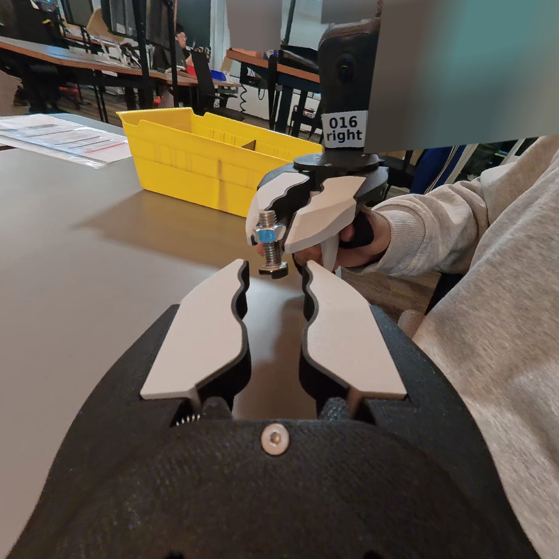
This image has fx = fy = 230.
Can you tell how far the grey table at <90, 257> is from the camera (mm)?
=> 248 mm.
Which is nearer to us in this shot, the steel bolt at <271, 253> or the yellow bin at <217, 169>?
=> The steel bolt.
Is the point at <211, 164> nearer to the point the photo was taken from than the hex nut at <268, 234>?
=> No.
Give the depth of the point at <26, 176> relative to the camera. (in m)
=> 0.343 m.
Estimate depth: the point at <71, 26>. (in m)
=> 2.963 m.
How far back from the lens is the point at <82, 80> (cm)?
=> 168.4 cm.
